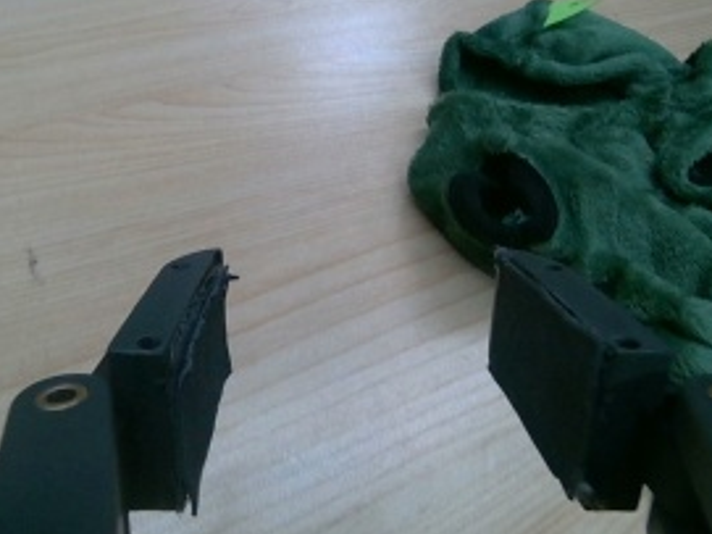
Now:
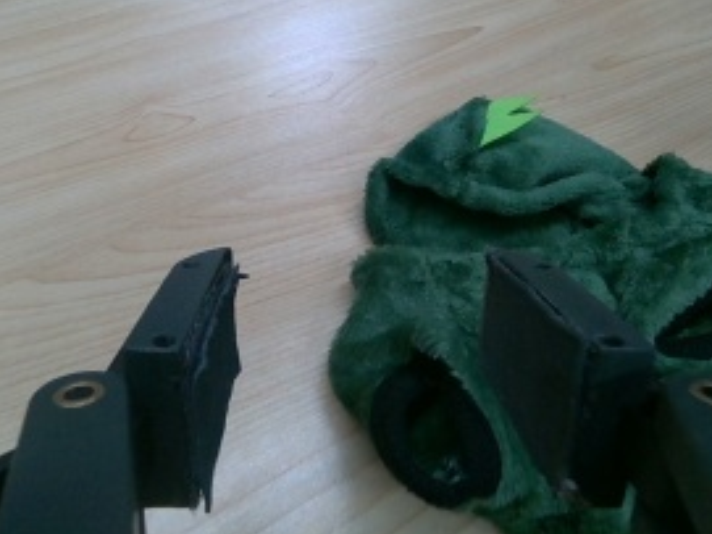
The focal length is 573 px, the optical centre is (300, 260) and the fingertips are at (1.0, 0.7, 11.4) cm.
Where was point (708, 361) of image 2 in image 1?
out of view
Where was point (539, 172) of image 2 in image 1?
[594, 50]
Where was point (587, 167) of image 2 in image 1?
[636, 48]
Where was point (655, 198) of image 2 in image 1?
[695, 75]
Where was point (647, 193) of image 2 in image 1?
[688, 76]
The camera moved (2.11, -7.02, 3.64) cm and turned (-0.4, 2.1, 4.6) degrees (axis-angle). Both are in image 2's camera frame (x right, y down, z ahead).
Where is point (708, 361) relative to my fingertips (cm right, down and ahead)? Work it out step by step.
Same point in image 1: out of view, so can't triangulate
Estimated depth ≈ 17.5 cm
Right of the camera = (x - centre x) × depth / focal length = (708 - 300) × 17.5 / 573 = 12.5 cm
Down from the camera = (y - centre y) × depth / focal length = (361 - 260) × 17.5 / 573 = 3.1 cm
Offset = (right, down, depth) - fingertips = (12.5, 3.1, 17.5) - (1.0, 0.7, 11.4) = (11.5, 2.4, 6.1) cm
Between the fingers? no
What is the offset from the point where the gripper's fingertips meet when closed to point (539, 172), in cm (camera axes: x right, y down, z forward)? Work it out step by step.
Same point in image 1: (594, 50)
Lens distortion: small
With the camera's turn undone = (594, 50) rotated by (0.4, -2.1, -4.6) degrees = (551, 27)
Shift in y = 27 - 172 = -145 px
Pixels from centre = 27 - 260 = -233 px
Depth = (focal length × move down - pixels from centre × move ahead) / shift = (573 × (-7.02) - (-233) × 3.64) / (-145) = (-4022.46 - (-848.12)) / (-145) = -3174.34 / (-145) = 21.9 cm
Right of the camera = (x - centre x) × depth / focal length = (539 - 300) × 21.9 / 573 = 9.1 cm
Down from the camera = (y - centre y) × depth / focal length = (172 - 260) × 21.9 / 573 = -3.4 cm
Offset = (right, down, depth) - fingertips = (9.1, -3.4, 21.9) - (1.0, 0.7, 11.4) = (8.1, -4.1, 10.5) cm
Between the fingers? no
